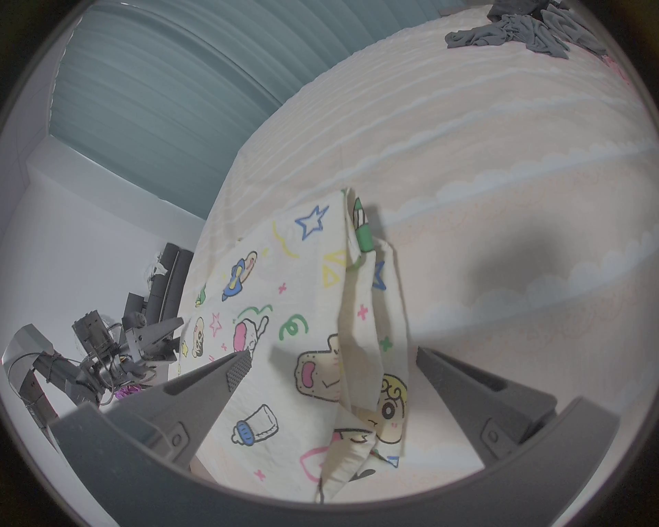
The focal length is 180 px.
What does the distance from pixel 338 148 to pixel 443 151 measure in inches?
5.43

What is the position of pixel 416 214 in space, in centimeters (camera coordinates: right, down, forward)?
(6.1, -3.4, 11.3)

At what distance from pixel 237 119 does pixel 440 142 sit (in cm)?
157.4

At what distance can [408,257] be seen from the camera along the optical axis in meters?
0.11

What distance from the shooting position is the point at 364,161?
168 millimetres

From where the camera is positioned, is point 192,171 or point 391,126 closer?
point 391,126

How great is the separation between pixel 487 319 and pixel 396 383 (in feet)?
0.19

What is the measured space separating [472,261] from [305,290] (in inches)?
3.77

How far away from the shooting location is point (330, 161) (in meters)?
0.21

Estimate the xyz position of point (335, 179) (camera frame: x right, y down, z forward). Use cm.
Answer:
(0.7, -9.3, 18.6)

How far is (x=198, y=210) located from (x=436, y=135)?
2421mm

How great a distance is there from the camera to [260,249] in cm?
13.6

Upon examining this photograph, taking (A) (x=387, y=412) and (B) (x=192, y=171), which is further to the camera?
(B) (x=192, y=171)

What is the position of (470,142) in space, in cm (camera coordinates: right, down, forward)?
(11.3, -9.6, 10.0)

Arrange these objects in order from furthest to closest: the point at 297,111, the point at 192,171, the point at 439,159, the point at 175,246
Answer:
the point at 175,246
the point at 192,171
the point at 297,111
the point at 439,159

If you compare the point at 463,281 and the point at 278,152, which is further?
the point at 278,152

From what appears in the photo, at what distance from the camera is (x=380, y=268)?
107 mm

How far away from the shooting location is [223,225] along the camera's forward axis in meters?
0.41

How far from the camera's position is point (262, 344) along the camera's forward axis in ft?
0.34

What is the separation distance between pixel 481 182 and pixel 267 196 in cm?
29.8

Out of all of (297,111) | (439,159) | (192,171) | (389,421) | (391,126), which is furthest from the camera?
(192,171)

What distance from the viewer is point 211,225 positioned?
1.752 feet

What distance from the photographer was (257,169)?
1.378 feet
